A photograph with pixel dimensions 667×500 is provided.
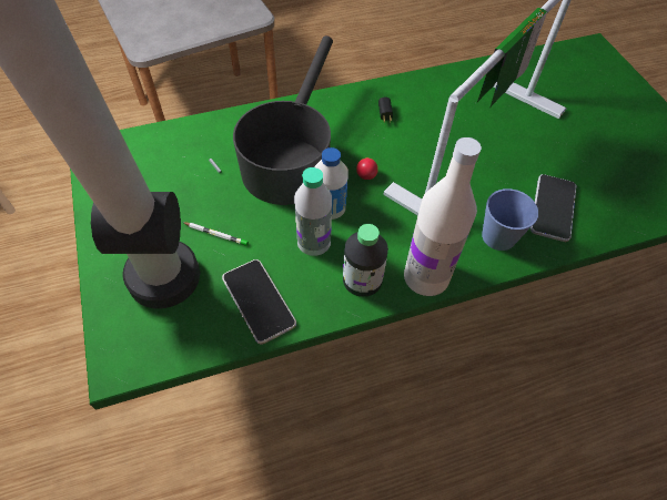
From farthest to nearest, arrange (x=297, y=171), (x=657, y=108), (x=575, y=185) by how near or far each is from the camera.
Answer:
(x=657, y=108), (x=575, y=185), (x=297, y=171)

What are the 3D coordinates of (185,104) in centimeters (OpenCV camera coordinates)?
(-55.9, -55.0, 204.6)

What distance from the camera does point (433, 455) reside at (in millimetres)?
1353

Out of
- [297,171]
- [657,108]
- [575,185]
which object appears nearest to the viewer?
[297,171]

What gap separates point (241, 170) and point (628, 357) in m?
1.22

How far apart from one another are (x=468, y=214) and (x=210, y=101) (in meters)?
1.58

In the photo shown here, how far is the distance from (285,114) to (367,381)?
0.78m

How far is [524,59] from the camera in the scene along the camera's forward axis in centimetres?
90.3

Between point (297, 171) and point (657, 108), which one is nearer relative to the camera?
point (297, 171)

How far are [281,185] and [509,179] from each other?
0.43 m

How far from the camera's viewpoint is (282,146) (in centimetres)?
104.7

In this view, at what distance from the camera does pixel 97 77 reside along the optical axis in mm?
2124

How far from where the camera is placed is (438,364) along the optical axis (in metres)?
1.49

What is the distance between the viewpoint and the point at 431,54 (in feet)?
7.36

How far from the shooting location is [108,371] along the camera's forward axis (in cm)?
79.3

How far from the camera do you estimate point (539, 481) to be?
1322 millimetres

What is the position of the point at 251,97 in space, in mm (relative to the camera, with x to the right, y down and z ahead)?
(-316, -589, 2078)

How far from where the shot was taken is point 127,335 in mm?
826

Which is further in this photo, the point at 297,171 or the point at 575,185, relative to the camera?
the point at 575,185

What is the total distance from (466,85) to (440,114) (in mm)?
355

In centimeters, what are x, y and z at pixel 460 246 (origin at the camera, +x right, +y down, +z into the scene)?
(18.0, -0.5, 76.9)

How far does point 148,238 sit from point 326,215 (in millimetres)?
267
